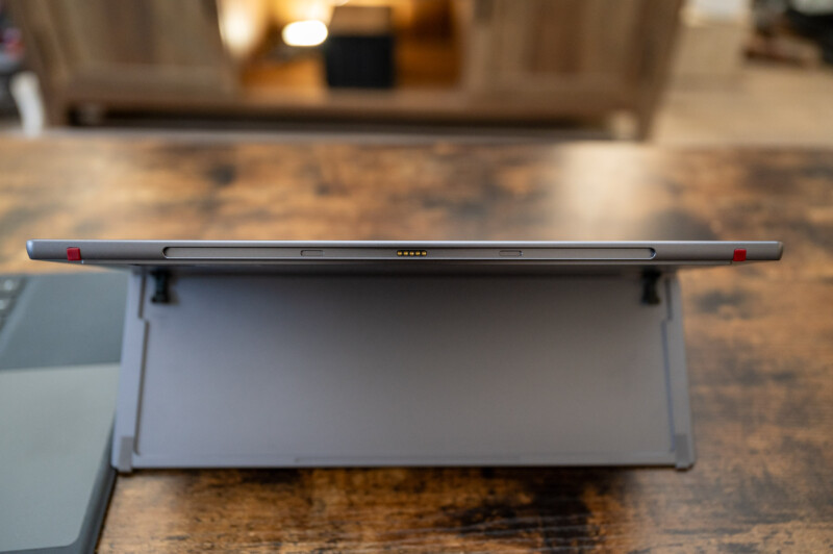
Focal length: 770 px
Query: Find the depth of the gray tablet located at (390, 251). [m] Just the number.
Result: 0.278
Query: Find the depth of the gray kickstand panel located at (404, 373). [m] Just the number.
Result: 0.327
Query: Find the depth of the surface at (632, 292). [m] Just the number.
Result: 0.334
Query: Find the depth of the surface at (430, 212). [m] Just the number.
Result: 0.471
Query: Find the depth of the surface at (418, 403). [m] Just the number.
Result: 0.325
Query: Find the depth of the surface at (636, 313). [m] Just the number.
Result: 0.333
